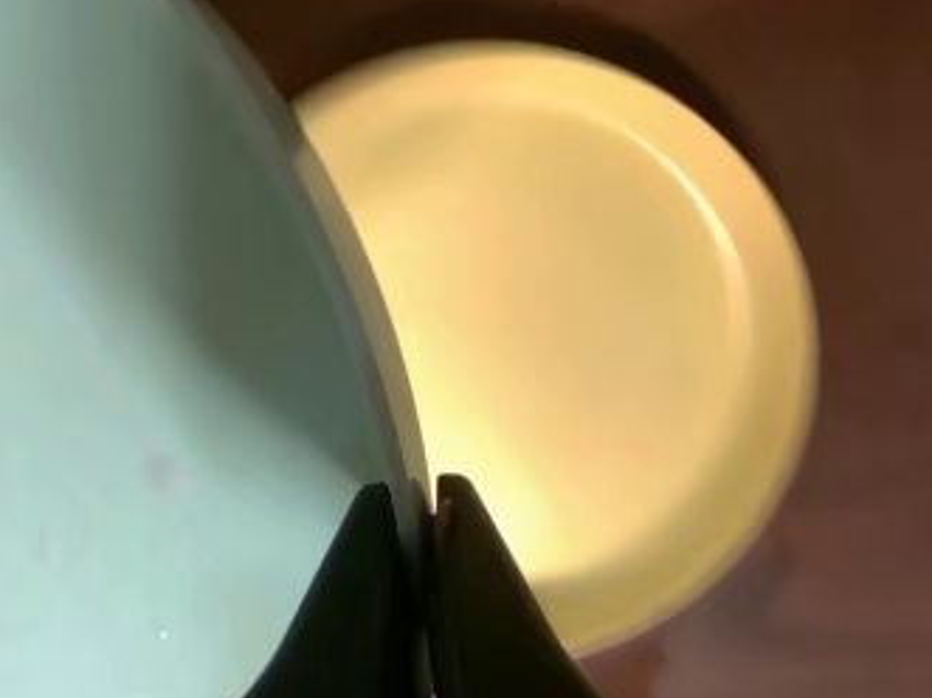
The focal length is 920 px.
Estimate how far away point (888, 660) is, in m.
0.305
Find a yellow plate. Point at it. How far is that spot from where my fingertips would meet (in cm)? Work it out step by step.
Where the fingertips would meet: at (389, 554), depth ≈ 9.5 cm
Yellow plate: at (589, 274), depth ≈ 27.4 cm
Forward = object depth - fingertip depth = 27.4 - 9.5 = 17.9 cm
Right of the fingertips ≈ 6.0 cm
Down from the fingertips ≈ -1.8 cm
Distance = sqrt(forward^2 + right^2 + down^2) = sqrt(17.9^2 + 6.0^2 + (-1.8)^2) = 19.0 cm
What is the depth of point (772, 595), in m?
0.300
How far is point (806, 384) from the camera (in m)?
0.276
